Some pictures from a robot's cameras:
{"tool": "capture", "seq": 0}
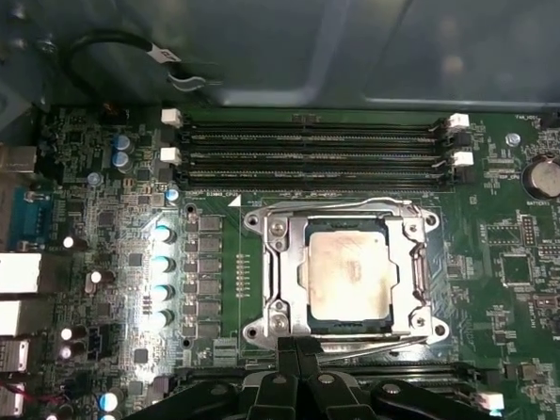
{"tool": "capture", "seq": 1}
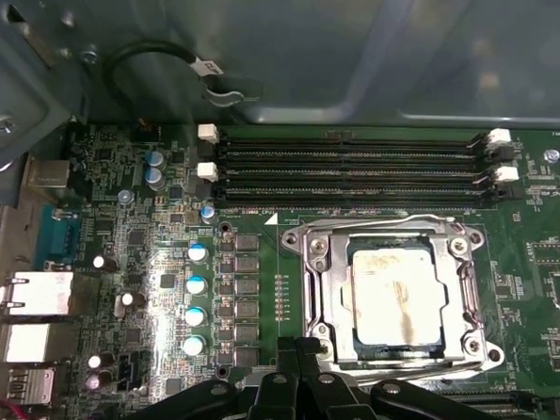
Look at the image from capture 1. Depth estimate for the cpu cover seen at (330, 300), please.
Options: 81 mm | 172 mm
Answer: 172 mm
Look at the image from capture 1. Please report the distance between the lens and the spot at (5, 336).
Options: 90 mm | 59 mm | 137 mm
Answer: 137 mm
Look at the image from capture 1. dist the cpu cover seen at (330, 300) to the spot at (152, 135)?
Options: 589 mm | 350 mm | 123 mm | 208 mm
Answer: 123 mm
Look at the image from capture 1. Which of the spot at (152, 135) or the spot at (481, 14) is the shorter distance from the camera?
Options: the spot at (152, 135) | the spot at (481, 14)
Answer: the spot at (481, 14)
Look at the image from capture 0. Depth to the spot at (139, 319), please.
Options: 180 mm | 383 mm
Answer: 180 mm
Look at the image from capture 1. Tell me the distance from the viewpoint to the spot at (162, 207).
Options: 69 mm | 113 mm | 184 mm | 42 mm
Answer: 184 mm
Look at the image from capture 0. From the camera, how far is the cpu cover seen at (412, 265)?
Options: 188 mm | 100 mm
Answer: 188 mm
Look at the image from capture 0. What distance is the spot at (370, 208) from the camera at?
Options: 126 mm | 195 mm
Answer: 195 mm
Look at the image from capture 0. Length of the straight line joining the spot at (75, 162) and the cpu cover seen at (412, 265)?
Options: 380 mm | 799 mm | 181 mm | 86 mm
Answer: 181 mm
